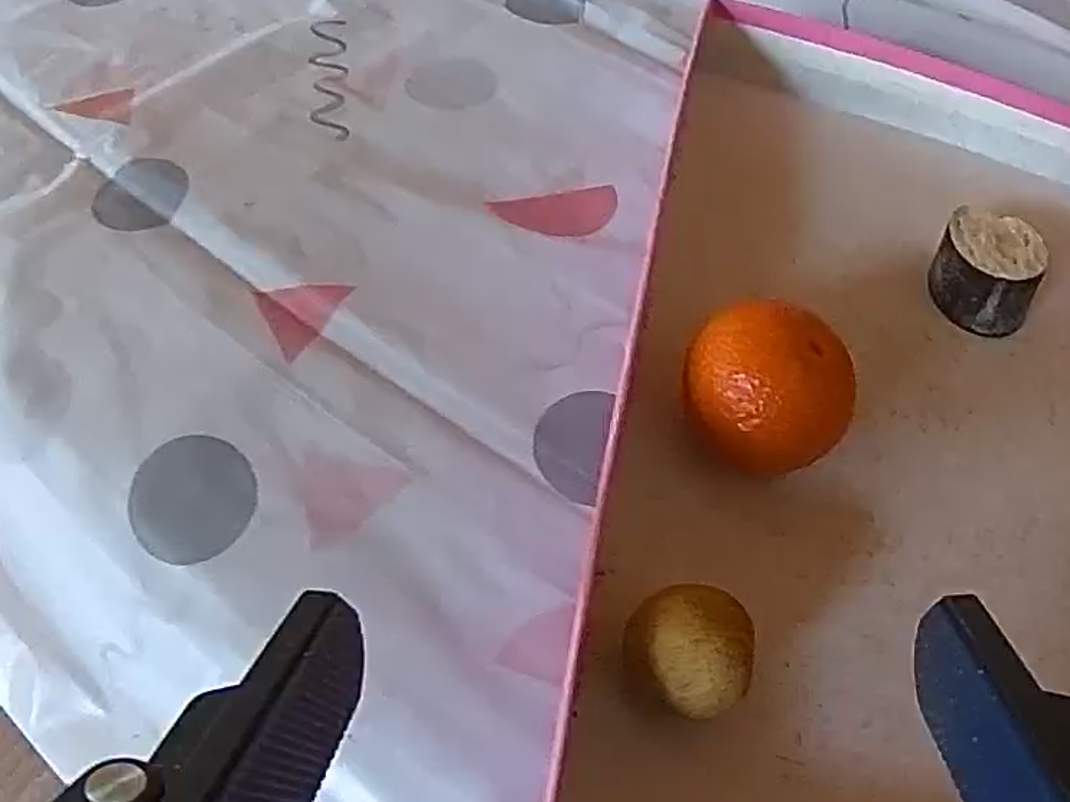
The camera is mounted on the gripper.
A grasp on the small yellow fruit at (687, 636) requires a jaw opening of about 0.023m.
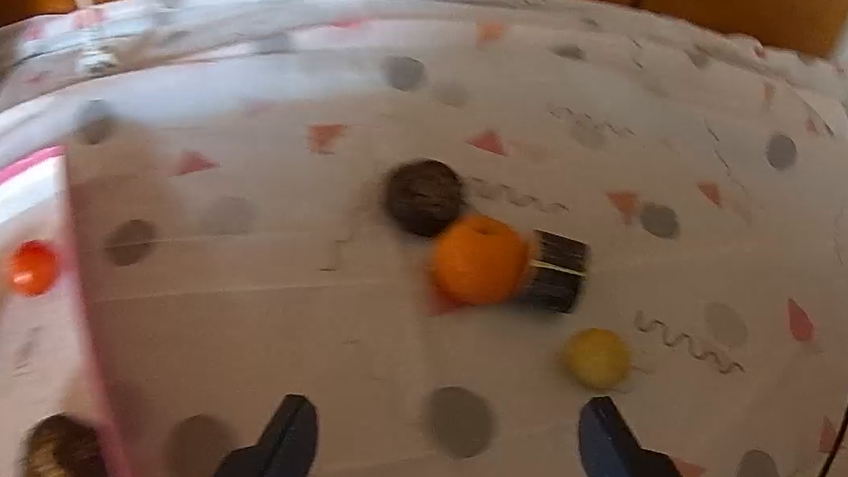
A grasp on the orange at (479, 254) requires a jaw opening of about 0.041m.
